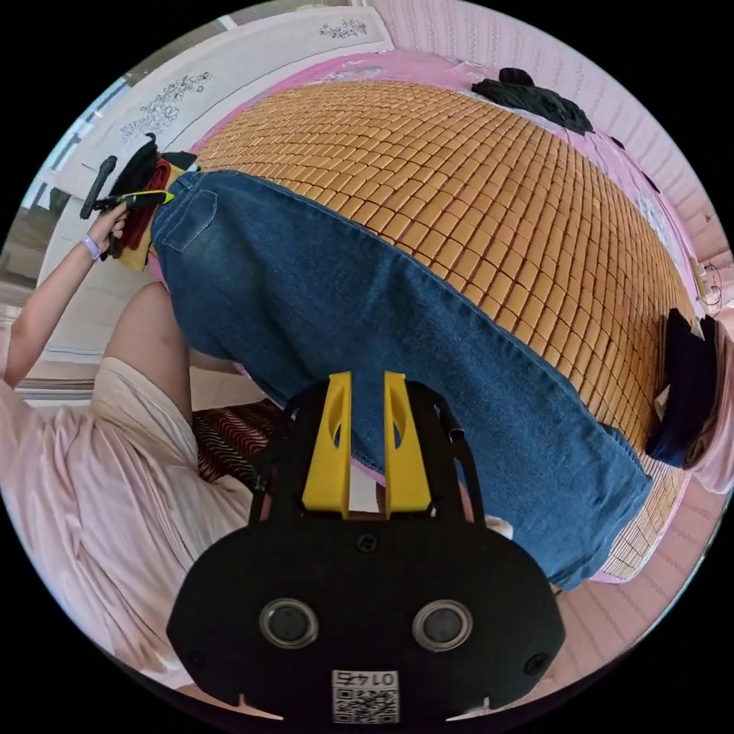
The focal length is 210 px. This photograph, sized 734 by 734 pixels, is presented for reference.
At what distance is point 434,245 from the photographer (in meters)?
0.259

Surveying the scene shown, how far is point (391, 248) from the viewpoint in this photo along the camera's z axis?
0.236 metres

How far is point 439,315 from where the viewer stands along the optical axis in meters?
0.227

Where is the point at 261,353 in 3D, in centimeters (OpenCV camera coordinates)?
(-14.7, -3.0, 26.8)

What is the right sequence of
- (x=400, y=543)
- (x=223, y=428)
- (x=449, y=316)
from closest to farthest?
(x=400, y=543), (x=449, y=316), (x=223, y=428)

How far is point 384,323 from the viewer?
0.241 metres

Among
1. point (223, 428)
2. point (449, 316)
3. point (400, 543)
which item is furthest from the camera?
point (223, 428)

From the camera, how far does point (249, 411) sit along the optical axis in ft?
2.044

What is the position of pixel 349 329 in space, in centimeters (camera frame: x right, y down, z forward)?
(-2.3, -5.3, 24.7)

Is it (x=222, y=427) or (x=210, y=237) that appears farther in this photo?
(x=222, y=427)

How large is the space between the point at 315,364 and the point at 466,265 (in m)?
0.242

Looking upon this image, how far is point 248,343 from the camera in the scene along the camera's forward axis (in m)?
0.270

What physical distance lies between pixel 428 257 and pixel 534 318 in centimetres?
17.1

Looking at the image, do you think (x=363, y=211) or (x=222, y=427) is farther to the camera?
(x=222, y=427)

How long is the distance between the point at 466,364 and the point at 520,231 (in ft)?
0.845

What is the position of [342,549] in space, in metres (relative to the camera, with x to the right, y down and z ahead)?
(-0.007, 0.043, 0.043)

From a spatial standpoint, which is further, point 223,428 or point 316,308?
point 223,428

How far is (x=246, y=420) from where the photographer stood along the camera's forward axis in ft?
1.863

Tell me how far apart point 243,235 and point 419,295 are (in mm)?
287

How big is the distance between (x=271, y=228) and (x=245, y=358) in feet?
0.649

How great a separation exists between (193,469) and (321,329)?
35.1 centimetres

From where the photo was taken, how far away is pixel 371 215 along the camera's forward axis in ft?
0.881

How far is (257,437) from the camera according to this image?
0.514 m
